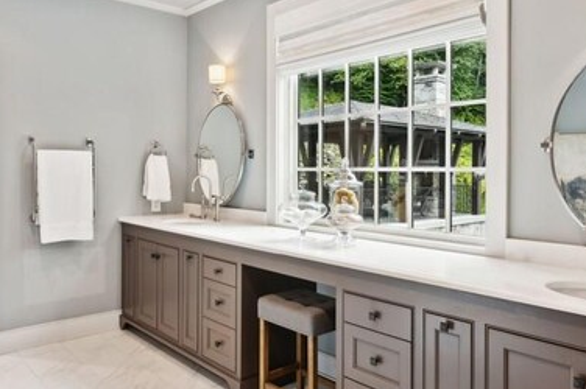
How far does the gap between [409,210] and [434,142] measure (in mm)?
413

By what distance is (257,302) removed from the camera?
9.27ft

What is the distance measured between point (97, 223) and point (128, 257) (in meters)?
0.37

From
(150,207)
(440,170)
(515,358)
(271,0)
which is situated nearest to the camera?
(515,358)

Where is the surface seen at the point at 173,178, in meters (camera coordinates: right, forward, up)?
(-1.06, 4.34, 0.15)

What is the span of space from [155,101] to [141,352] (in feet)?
6.63

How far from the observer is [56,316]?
12.3ft

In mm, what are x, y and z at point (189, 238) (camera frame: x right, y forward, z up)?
(-678, 3223, -286)

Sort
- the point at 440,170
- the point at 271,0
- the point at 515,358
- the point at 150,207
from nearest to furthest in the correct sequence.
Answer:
the point at 515,358
the point at 440,170
the point at 271,0
the point at 150,207

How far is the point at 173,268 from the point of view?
3.38 metres

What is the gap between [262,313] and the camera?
2714 millimetres

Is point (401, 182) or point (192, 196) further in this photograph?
point (192, 196)

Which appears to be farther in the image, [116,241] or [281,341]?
[116,241]

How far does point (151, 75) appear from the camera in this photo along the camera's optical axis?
415cm

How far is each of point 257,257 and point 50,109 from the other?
209cm

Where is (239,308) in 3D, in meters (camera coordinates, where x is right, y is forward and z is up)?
(-0.31, 2.88, -0.65)

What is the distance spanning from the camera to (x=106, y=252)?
3987 mm

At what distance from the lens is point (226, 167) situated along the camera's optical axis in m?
3.92

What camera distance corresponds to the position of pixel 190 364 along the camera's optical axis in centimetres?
335

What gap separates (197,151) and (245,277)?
1700mm

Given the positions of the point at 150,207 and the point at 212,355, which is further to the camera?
the point at 150,207

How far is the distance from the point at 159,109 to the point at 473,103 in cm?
263

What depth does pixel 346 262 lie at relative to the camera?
2199 millimetres
